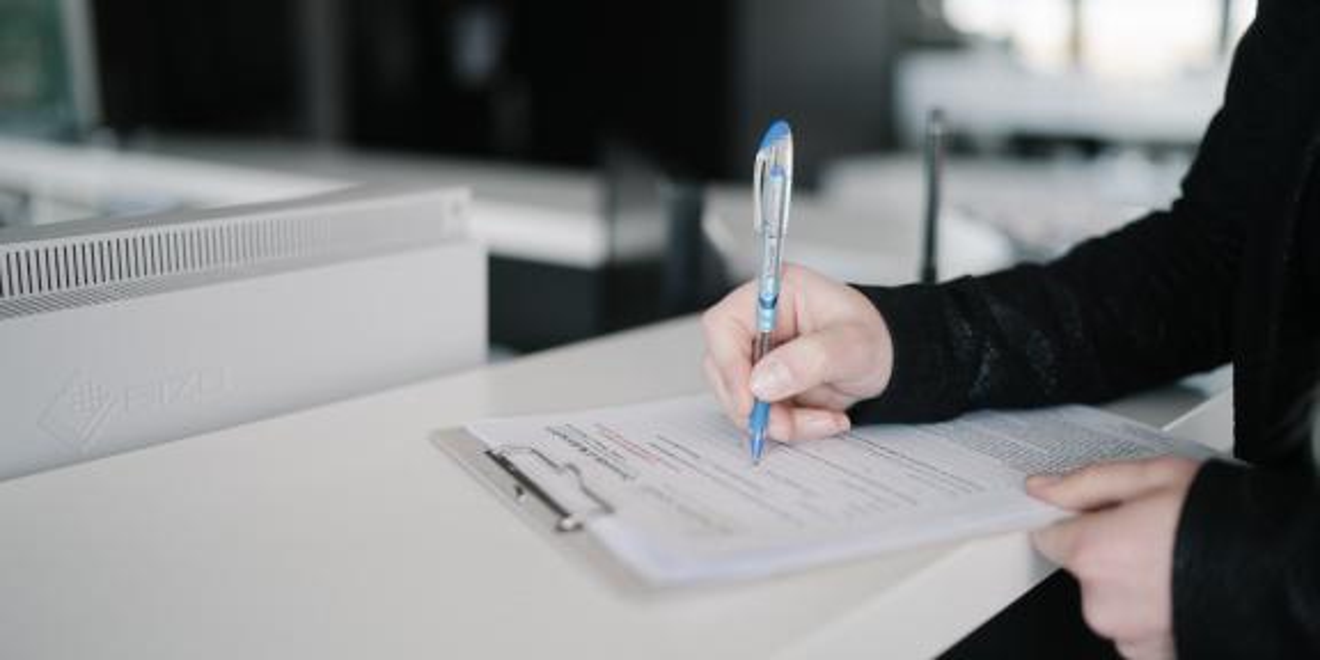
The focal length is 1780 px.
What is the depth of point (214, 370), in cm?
82.0
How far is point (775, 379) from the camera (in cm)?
75.0
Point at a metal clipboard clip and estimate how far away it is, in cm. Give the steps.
Pixel: (541, 496)
Edges: (486, 450), (610, 514)
Apparent size = √((610 − 486)² + (514 − 450)²) = 140 px
Real size ≈ 5.6 cm
Distance = focal length × real size / apparent size = 1780 × 5.6 / 140 = 71.2 cm
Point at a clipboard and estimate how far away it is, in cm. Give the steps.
Pixel: (546, 507)
Edges: (441, 429), (670, 592)
Apparent size = √((670 − 441)² + (592 − 429)²) = 281 px
Real size ≈ 11.2 cm
Distance = focal length × real size / apparent size = 1780 × 11.2 / 281 = 70.9 cm
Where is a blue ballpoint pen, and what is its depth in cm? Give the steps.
Pixel: (771, 250)
Edges: (757, 461), (775, 122)
Apparent size = √((775 − 757)² + (461 − 122)²) = 339 px
Real size ≈ 14.3 cm
Distance = focal length × real size / apparent size = 1780 × 14.3 / 339 = 75.1 cm
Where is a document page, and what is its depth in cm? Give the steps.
Pixel: (798, 486)
Edges: (496, 452), (1211, 452)
Apparent size = 1211 − 496 = 715 px
Real size ≈ 29.2 cm
Distance = focal length × real size / apparent size = 1780 × 29.2 / 715 = 72.7 cm
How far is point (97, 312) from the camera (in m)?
0.775
